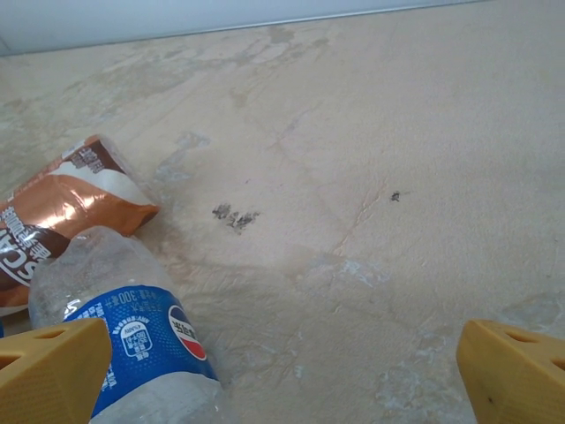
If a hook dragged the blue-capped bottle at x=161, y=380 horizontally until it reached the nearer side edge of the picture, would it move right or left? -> Left
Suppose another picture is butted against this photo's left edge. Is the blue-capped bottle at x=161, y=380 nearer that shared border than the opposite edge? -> Yes
